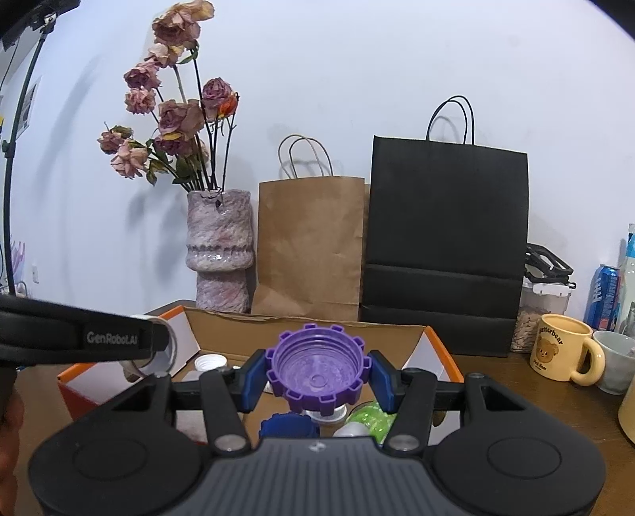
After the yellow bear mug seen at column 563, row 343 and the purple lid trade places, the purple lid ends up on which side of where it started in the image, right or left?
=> Right
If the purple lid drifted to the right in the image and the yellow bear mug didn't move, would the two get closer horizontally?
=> Yes
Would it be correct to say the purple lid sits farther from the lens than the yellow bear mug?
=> No
